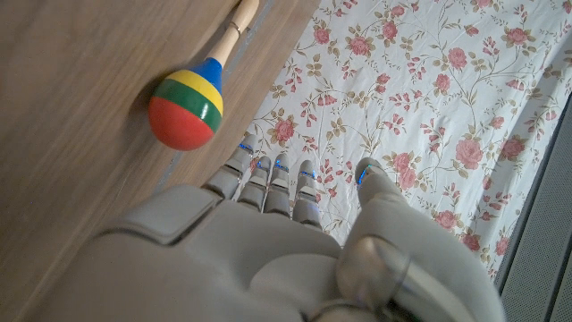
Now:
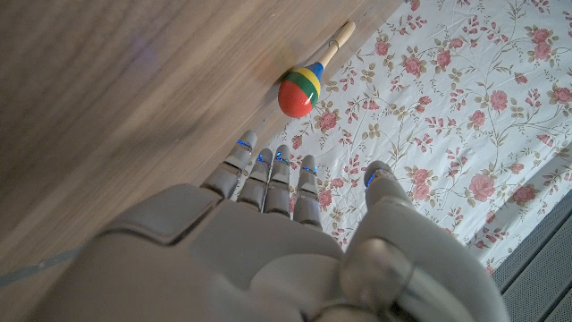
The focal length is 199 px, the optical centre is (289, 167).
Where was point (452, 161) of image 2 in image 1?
[430, 135]
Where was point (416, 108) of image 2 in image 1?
[377, 89]
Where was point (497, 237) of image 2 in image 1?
[501, 202]
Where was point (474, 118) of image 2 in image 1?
[438, 83]
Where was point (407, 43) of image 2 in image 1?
[348, 23]
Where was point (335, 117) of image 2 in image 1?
[291, 124]
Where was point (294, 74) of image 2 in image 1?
[165, 83]
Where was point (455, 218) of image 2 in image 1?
[452, 196]
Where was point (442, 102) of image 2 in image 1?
[402, 75]
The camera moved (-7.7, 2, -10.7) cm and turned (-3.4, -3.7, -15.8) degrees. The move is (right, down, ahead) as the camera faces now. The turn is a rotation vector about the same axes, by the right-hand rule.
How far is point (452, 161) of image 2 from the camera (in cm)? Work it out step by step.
Same point in image 1: (430, 135)
Lens distortion: small
Corrected for the turn = (430, 135) rotated by (3.4, 3.7, 15.8) degrees = (456, 165)
Disparity in x = 456 - 452 = 4 px, too small to triangulate
Depth by eye ≈ 67.3 cm
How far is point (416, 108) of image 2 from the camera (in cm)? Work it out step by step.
Same point in image 1: (377, 89)
Lens distortion: small, but non-square pixels can throw off triangulation
Depth by eye ≈ 67.1 cm
